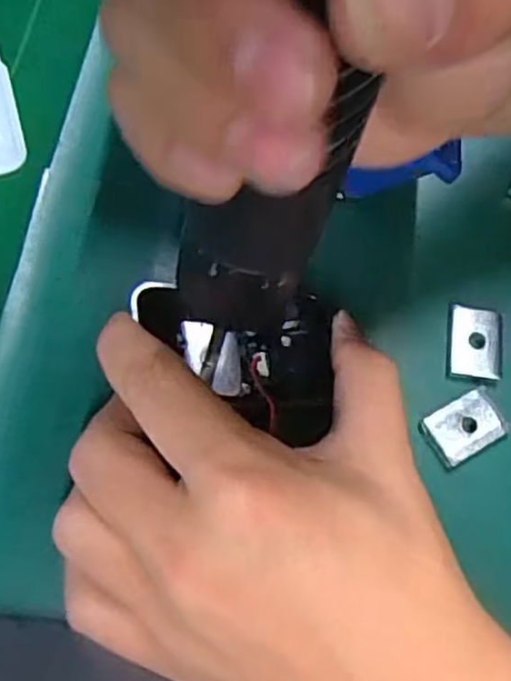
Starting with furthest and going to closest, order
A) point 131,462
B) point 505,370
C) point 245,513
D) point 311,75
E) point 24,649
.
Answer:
point 505,370 → point 24,649 → point 131,462 → point 245,513 → point 311,75

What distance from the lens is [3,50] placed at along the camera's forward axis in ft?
0.998

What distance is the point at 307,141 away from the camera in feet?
0.370

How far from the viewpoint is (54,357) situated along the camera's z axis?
0.272 metres

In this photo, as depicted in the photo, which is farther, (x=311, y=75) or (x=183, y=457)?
(x=183, y=457)

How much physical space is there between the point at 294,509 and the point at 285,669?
40 millimetres

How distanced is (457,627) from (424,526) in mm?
26

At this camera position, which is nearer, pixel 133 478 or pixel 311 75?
pixel 311 75

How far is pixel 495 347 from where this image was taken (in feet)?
0.896

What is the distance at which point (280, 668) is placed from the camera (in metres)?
0.183

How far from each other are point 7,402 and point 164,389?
94 millimetres

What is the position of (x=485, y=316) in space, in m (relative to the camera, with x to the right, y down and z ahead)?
(0.089, -0.009, 0.277)

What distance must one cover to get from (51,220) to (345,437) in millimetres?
144

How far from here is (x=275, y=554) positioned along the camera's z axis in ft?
0.583

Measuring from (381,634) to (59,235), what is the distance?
182 mm

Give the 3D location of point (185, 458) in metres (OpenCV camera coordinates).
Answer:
(-0.018, 0.030, 0.186)

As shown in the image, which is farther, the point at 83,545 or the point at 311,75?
the point at 83,545

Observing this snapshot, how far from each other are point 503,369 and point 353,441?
0.090m

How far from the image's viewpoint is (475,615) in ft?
0.618

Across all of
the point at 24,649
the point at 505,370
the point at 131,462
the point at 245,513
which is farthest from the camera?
the point at 505,370

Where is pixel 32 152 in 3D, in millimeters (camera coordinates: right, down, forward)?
(-92, -78, 290)

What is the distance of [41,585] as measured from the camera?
0.239 m

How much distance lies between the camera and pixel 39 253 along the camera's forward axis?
0.273 metres
